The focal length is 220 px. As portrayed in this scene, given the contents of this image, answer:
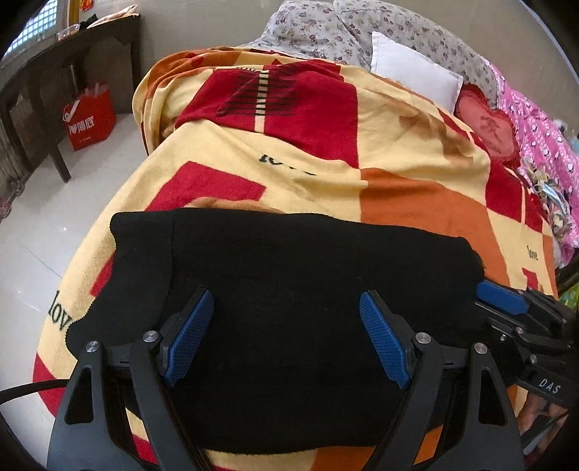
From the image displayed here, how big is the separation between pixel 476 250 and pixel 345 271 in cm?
20.9

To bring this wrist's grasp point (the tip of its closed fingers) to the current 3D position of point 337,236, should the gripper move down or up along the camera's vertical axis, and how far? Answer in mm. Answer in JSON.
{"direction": "up", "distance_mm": 35}

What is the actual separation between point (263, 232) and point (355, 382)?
0.372ft

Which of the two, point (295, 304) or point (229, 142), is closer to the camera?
point (295, 304)

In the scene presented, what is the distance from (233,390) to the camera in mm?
100

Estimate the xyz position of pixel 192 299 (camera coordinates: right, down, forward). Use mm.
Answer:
(-48, 31, 103)

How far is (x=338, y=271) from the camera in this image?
14.1 centimetres

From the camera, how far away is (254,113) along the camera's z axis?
25.8cm

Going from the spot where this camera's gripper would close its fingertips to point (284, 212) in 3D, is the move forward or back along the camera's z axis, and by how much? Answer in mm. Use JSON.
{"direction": "forward", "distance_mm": 52}

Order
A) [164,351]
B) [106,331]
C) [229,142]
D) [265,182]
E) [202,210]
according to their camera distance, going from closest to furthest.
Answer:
[164,351] < [106,331] < [202,210] < [265,182] < [229,142]

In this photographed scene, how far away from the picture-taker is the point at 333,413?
9.9 centimetres

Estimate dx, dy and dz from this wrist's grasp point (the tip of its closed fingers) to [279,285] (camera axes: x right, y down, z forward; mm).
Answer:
(-4, -6, 1)

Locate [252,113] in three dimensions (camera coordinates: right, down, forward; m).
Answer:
(-0.045, -0.160, 0.257)

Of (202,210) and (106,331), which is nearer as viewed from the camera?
(106,331)

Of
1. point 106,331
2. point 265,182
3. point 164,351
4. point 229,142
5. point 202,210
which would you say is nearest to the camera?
point 164,351

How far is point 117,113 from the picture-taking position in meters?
1.171

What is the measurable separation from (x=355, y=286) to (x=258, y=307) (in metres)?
0.064

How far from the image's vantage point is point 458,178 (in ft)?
0.833

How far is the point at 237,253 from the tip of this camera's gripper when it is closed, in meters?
0.039

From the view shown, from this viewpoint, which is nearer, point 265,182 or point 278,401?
point 278,401

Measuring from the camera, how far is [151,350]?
0.064m

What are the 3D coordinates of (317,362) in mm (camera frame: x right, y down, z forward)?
(18, 72, 113)

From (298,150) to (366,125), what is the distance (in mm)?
112

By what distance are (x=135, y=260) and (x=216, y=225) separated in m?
0.062

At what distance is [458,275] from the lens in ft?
0.480

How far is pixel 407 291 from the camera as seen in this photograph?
5.51 inches

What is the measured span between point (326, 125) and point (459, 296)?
242 mm
